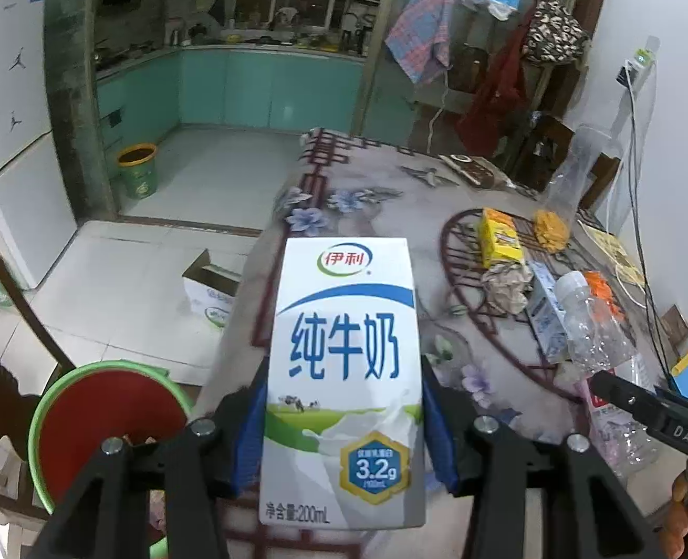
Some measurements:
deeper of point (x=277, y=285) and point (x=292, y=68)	Point (x=292, y=68).
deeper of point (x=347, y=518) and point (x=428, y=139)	Point (x=428, y=139).
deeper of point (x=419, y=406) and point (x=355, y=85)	Point (x=355, y=85).
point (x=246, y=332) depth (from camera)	30.5 cm.
